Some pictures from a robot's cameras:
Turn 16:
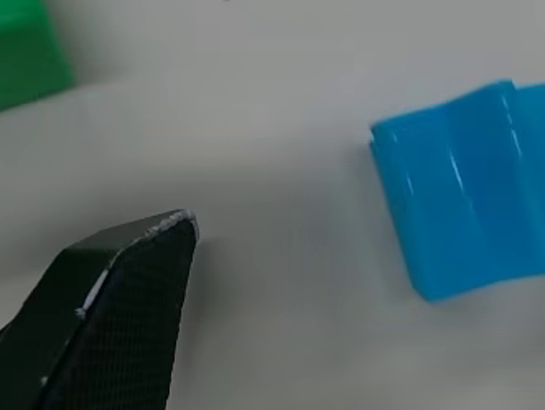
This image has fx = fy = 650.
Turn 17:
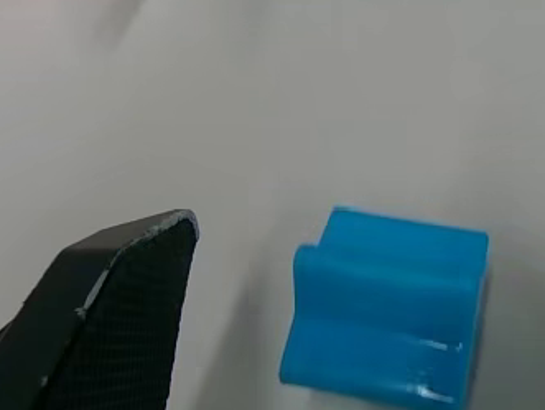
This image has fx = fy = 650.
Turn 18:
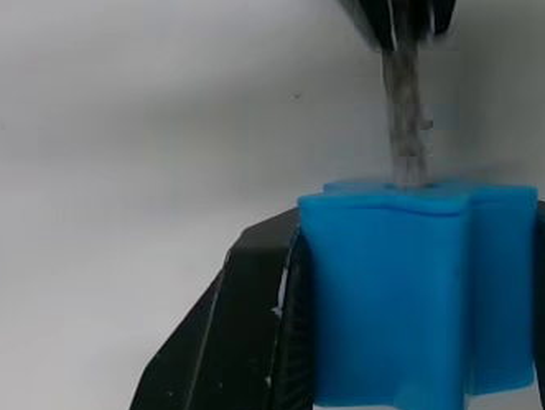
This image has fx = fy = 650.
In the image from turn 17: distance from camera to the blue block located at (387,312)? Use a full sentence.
The blue block located at (387,312) is at a depth of 0.104 m.
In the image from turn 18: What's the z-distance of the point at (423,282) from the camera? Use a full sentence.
The camera is separated from the point at (423,282) by 0.077 m.
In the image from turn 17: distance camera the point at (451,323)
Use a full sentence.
The picture puts the point at (451,323) at a depth of 0.101 m.
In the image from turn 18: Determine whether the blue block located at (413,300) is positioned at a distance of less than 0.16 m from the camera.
yep
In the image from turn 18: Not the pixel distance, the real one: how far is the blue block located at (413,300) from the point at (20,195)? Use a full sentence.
Taking depth into account, the blue block located at (413,300) and the point at (20,195) are 0.071 m apart.
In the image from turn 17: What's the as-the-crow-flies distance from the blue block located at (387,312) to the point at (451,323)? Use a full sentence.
The distance from the blue block located at (387,312) to the point at (451,323) is 0.010 m.
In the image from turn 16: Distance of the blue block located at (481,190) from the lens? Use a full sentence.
The distance from the camera to the blue block located at (481,190) is 0.099 m.
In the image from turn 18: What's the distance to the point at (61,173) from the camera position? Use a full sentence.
The picture puts the point at (61,173) at a depth of 0.114 m.
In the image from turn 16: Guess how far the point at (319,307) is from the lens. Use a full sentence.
From where the picture was taken, the point at (319,307) is about 0.111 m away.
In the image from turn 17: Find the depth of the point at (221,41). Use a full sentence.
The distance between the lens and the point at (221,41) is 0.184 m.
